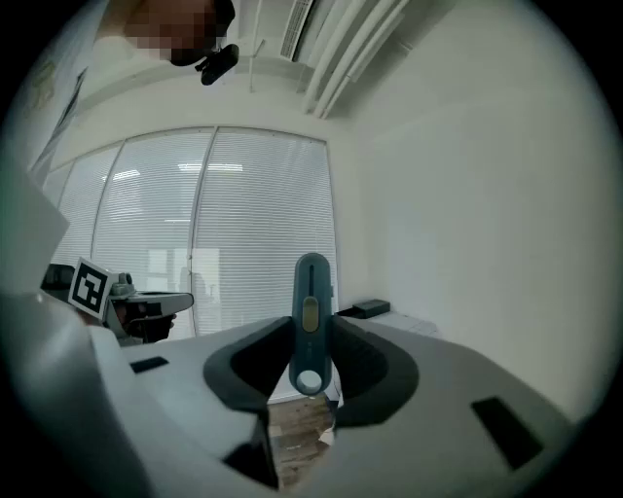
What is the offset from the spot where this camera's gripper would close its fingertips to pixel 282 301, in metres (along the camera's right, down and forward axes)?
(-0.199, 0.322, 0.884)

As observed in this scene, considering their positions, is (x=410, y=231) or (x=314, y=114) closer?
(x=410, y=231)

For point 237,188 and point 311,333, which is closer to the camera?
point 311,333

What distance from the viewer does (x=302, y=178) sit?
116.1 cm

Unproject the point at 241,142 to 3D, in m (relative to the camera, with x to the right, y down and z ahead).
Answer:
(-0.592, -0.890, 1.017)

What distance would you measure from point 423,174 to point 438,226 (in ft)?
1.062

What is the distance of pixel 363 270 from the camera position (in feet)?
3.956

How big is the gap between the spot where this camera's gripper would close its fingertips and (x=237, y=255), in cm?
95.9

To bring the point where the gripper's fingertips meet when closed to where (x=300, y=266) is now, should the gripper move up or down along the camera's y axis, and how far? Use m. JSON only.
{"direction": "up", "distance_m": 0.039}

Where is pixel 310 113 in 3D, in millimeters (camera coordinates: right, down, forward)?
(-23, -1465, 1272)

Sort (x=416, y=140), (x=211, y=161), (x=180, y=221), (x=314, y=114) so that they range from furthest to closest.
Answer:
(x=314, y=114), (x=211, y=161), (x=180, y=221), (x=416, y=140)

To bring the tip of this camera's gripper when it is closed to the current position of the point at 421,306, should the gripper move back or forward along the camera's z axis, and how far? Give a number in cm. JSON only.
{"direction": "forward", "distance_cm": 62.7}

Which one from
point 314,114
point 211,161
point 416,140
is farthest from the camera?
point 314,114

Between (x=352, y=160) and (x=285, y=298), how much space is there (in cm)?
142.3

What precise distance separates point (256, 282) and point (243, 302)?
0.158 m

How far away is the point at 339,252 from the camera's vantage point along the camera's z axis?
115.8 centimetres

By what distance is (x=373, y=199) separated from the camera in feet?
3.726

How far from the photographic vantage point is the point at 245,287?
3.014ft

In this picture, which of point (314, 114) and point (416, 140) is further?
point (314, 114)

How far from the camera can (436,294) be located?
0.649 m

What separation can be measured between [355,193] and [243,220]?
3.237 ft

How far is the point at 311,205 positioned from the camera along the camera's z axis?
1157 millimetres

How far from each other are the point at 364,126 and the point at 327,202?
86.6cm

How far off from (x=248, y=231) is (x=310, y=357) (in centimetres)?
100.1

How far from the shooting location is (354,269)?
118.2 cm

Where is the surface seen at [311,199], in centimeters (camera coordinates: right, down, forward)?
(-0.1, -39.1, 116.6)

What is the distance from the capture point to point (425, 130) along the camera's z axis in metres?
0.618
